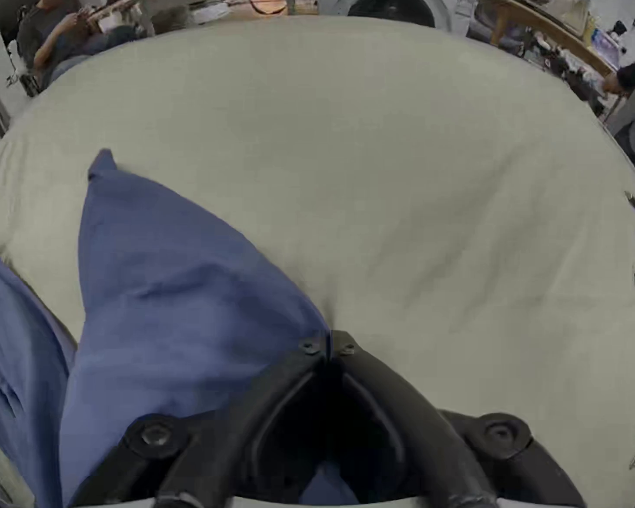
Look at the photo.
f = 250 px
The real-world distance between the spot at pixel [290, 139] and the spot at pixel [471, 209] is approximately 0.143 m.
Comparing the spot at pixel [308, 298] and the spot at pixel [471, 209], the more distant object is the spot at pixel [471, 209].
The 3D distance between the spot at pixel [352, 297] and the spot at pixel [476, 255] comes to 0.081 m.
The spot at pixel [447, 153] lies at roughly 0.170 m from the camera.
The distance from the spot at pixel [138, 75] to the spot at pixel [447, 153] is 0.494 m.
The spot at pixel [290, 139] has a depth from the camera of 0.176 m.
